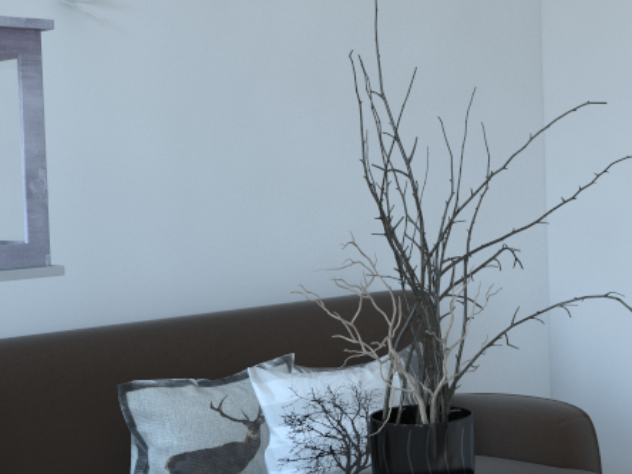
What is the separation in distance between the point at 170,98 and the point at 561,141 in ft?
4.95

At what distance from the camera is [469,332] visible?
4060mm

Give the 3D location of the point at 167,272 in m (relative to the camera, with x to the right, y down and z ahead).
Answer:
(-0.38, 0.09, 3.33)

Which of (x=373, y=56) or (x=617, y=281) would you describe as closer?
(x=373, y=56)

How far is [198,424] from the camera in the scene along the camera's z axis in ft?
9.19

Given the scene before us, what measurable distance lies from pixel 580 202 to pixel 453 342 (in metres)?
0.66

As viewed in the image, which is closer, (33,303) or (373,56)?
(33,303)

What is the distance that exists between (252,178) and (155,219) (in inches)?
12.9

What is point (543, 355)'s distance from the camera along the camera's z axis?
4.30m

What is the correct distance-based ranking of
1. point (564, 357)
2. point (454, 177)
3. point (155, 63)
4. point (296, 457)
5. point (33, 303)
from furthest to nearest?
point (564, 357)
point (454, 177)
point (155, 63)
point (33, 303)
point (296, 457)

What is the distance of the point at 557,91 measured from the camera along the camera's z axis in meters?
4.23

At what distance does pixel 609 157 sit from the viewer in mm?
4070

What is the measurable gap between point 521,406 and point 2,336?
1304 millimetres

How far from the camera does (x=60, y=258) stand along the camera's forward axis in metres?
3.14

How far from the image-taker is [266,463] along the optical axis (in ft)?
9.50

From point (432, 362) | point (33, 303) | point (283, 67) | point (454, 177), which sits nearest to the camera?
point (432, 362)

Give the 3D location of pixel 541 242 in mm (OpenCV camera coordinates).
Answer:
(774, 20, 4286)

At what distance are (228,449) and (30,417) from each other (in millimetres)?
428

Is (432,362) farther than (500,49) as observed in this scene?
No

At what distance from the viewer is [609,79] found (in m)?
4.05

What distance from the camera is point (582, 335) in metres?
4.21

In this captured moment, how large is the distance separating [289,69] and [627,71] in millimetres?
1158

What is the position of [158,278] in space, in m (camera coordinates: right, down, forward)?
(-0.40, 0.11, 3.32)
